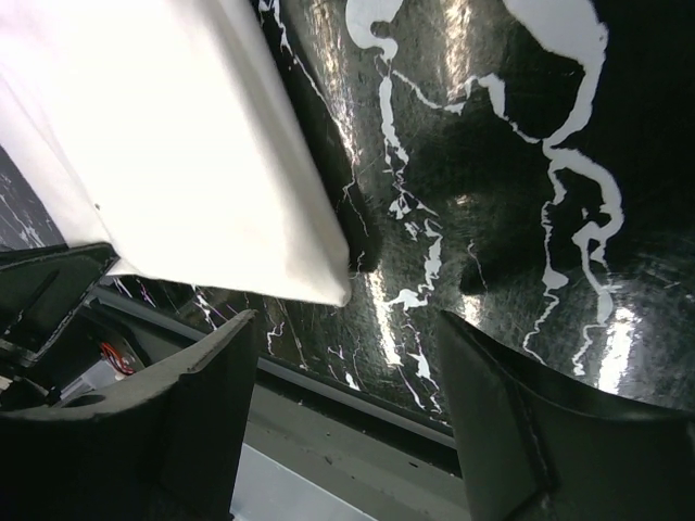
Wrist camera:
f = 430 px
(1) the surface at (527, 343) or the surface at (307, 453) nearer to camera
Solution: It's the surface at (527, 343).
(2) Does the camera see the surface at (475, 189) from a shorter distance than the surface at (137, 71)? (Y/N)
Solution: Y
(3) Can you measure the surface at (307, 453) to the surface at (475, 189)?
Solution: Straight line: 27.4 centimeters.
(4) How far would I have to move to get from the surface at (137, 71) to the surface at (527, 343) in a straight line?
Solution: My estimate is 16.7 centimeters.
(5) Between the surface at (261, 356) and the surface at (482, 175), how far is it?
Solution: They're about 21.2 centimeters apart.
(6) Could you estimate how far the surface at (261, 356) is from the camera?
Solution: Looks like 28.7 centimeters.
